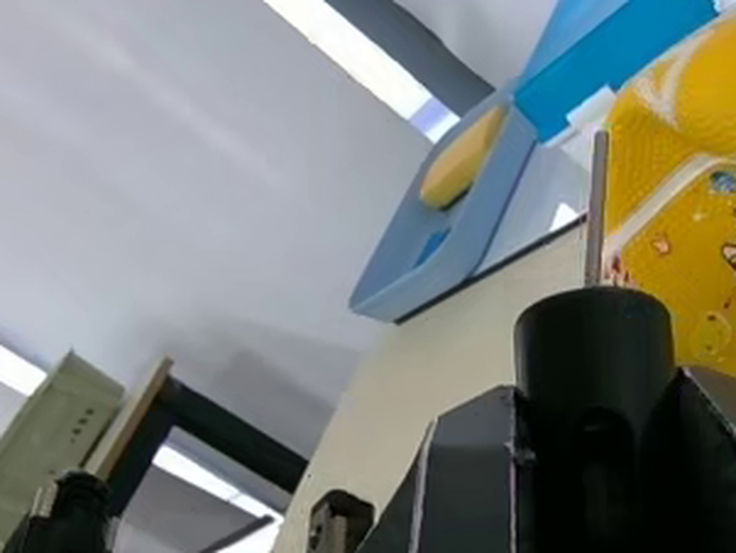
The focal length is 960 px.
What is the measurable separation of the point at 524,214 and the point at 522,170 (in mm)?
74

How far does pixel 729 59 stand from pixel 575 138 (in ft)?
1.260

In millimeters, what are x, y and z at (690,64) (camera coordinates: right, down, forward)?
(73, -48, 214)

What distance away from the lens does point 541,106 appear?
0.587 metres

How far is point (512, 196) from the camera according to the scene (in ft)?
2.564

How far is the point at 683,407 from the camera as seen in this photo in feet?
0.295

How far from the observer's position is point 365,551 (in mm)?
72

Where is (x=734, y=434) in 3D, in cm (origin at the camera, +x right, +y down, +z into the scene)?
(3.1, 1.3, 7.6)

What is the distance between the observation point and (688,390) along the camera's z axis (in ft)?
0.293

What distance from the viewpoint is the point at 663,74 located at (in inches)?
8.72

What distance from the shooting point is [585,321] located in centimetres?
9.2

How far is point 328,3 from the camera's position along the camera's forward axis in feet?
3.476

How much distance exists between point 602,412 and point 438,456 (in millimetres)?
17

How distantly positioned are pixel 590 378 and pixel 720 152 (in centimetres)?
14.3

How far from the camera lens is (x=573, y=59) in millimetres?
555

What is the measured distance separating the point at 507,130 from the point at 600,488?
735 mm

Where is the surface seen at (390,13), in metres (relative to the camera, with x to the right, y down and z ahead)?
(0.027, -0.284, 1.072)
